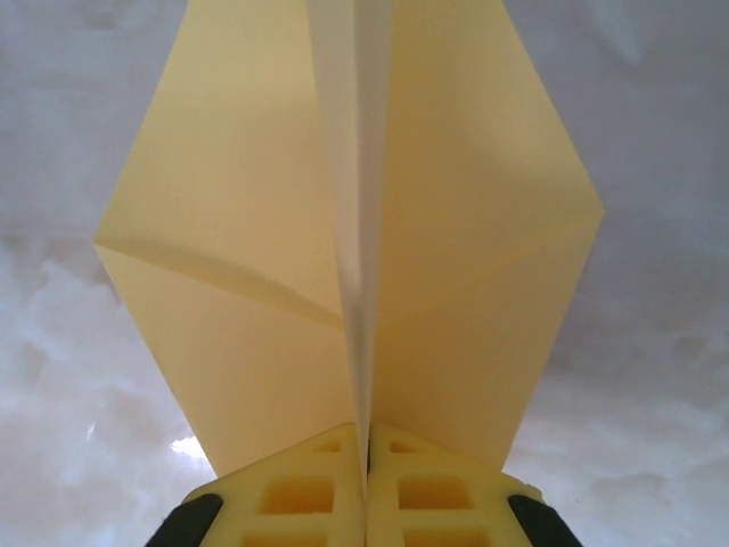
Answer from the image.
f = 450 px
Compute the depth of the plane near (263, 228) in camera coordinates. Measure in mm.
92 mm
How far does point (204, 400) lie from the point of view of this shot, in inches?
4.0 in
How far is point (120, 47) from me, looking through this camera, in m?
0.137 m
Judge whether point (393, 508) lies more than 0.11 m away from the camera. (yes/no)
no
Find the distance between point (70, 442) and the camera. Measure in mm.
149 mm
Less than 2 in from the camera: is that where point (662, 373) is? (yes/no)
no
